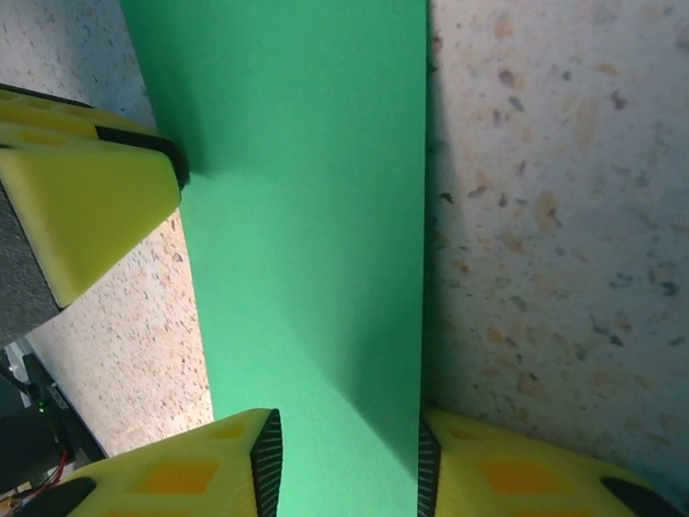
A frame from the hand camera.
camera depth of point 14,321 - 95 millimetres
farther one between point 256,9 and point 651,483 - point 256,9
point 258,227 camera range - 116 millimetres
